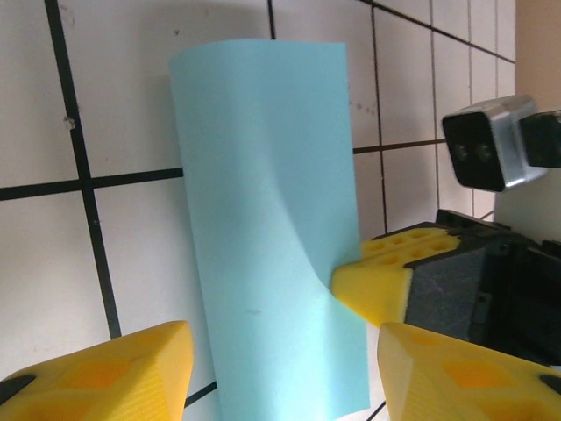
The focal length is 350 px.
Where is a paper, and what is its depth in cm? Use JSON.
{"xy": [264, 124], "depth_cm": 13.5}
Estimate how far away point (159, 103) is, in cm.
13.8
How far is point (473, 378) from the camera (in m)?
0.071
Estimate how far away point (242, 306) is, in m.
0.151
